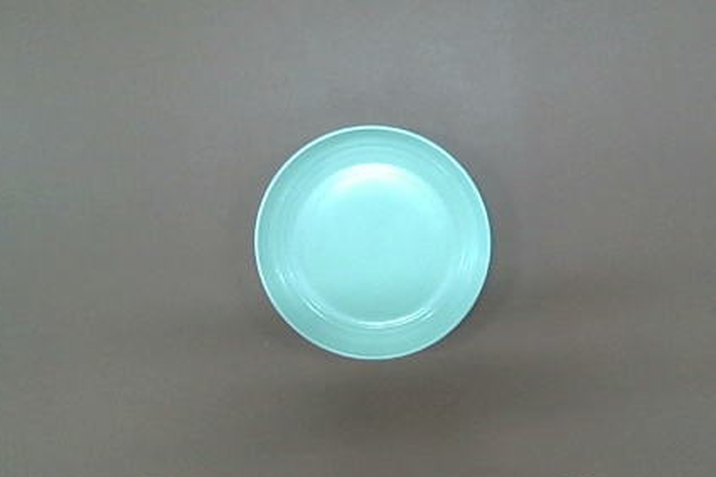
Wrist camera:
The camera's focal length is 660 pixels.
From the camera, how far is the green plate at column 373, row 243?
56.6 cm
From this photo, how wide is the green plate at column 373, row 243?
19.8 cm
